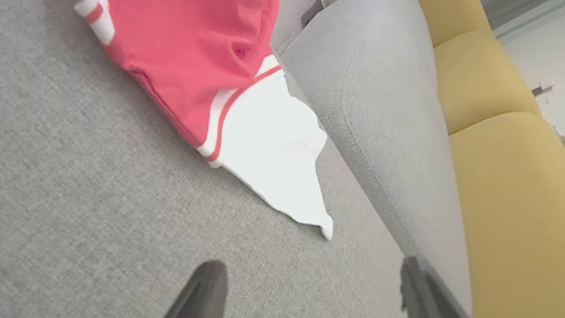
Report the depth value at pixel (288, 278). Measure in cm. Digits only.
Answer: 25.0
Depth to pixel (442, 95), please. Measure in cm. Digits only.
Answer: 200.8
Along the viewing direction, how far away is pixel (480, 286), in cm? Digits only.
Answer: 95.9
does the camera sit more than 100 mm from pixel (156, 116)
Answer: Yes
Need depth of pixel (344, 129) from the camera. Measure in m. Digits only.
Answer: 0.663
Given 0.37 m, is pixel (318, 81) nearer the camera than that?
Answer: No
